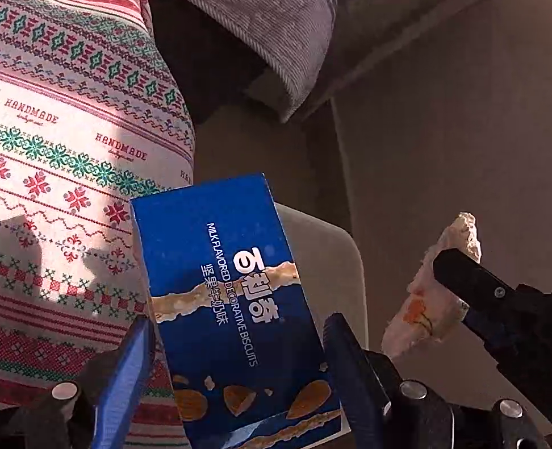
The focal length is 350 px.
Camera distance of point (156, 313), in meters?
Point (156, 313) sits about 0.11 meters away.

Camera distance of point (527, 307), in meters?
Point (527, 307) sits about 0.12 meters away.

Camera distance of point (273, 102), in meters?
Point (273, 102) sits about 0.73 meters away.

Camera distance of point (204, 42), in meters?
Point (204, 42) sits about 0.40 meters away.

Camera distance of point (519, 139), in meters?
Point (519, 139) sits about 0.51 meters away.

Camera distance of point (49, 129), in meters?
Point (49, 129) sits about 0.19 meters away.

